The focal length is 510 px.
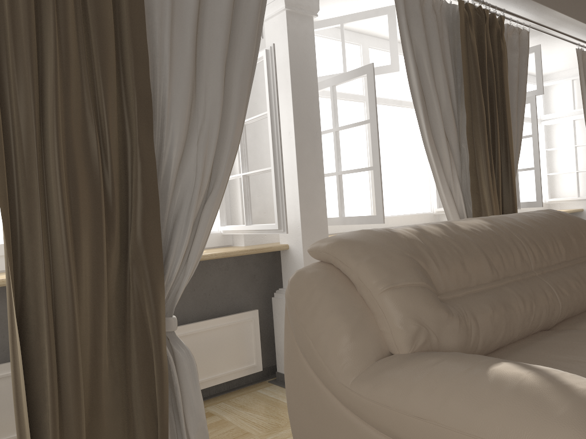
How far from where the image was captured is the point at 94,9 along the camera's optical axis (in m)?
1.68

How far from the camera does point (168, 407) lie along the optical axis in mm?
1773

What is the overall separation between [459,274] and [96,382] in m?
1.27

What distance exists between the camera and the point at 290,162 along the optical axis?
281 centimetres

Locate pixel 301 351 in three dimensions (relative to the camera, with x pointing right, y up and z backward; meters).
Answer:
(0.03, -0.43, -1.64)

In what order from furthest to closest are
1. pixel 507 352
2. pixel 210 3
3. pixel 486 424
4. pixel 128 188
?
pixel 210 3 > pixel 128 188 > pixel 507 352 > pixel 486 424

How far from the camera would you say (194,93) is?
2.01 m

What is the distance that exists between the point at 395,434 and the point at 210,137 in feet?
4.17

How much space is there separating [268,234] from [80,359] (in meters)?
1.64

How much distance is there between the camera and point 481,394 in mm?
1165

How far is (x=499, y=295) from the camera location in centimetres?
180

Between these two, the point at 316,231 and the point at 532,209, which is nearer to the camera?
the point at 316,231

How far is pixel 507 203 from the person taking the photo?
3331mm

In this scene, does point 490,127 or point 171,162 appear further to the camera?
point 490,127

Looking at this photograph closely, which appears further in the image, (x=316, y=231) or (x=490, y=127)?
(x=490, y=127)

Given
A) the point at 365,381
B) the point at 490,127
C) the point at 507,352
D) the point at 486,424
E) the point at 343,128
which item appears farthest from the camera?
the point at 490,127

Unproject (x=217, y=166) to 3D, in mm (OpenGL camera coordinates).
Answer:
(-309, 217, -2085)

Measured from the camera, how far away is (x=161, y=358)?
1.77 m

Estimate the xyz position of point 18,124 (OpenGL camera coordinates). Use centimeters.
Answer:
(-84, 29, -154)

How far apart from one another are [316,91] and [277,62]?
271mm

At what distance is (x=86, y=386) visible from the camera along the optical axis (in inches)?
64.6

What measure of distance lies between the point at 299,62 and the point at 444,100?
921mm

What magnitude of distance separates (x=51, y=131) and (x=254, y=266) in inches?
64.2
